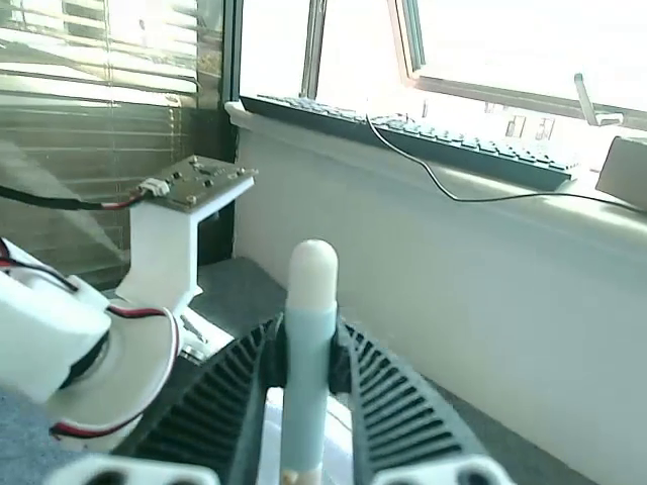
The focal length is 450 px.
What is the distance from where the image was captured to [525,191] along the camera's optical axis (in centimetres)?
42.6

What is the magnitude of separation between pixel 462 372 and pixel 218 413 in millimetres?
510

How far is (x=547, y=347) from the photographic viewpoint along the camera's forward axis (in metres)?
0.472

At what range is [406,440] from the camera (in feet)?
0.272

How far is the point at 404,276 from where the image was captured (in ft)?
1.910

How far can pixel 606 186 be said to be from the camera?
1.341 ft

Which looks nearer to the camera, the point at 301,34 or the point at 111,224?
the point at 111,224

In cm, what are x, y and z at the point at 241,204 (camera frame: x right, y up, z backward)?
(-16.7, 6.8, -80.5)

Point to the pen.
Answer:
[308,304]

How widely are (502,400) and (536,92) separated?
23.41 inches

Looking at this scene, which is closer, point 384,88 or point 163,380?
point 163,380

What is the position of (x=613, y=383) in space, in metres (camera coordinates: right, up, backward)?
(0.265, -0.134, -0.435)

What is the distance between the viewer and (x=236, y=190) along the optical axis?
18.2cm

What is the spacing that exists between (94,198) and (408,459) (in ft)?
2.353

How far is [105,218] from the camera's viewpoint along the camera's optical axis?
71.2 cm

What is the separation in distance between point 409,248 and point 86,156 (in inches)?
18.80

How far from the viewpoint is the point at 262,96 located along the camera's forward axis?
2.176ft

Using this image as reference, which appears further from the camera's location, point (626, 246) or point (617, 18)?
point (617, 18)
